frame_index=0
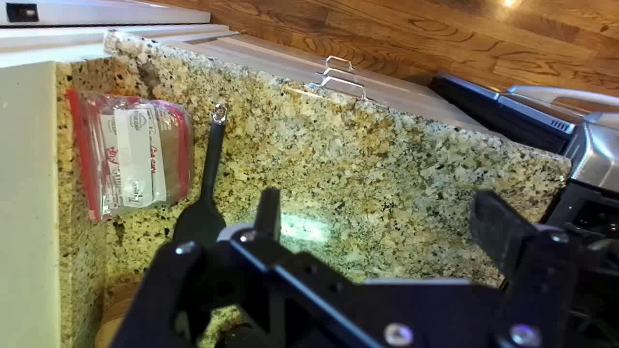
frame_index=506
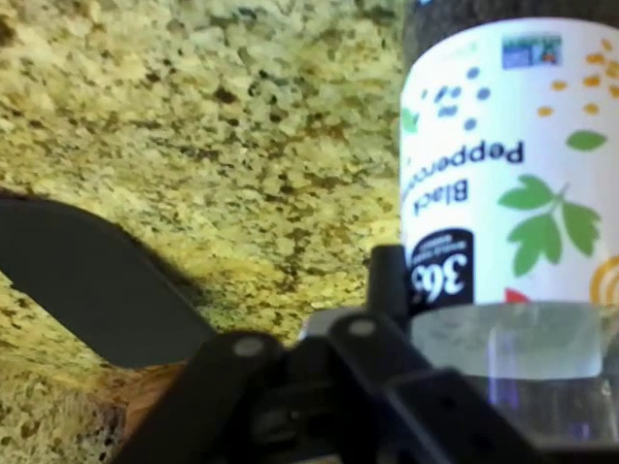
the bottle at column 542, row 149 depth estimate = 13.4 cm.
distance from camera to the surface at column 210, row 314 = 46.2 cm.
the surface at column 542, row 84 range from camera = 13.9 cm.
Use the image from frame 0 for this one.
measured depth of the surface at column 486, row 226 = 14.7 cm.
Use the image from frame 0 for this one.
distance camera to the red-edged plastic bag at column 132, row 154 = 52.2 cm.
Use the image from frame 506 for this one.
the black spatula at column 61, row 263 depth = 40.4 cm.
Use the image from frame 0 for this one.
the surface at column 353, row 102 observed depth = 56.0 cm.
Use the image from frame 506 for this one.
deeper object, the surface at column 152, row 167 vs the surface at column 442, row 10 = The surface at column 152, row 167.
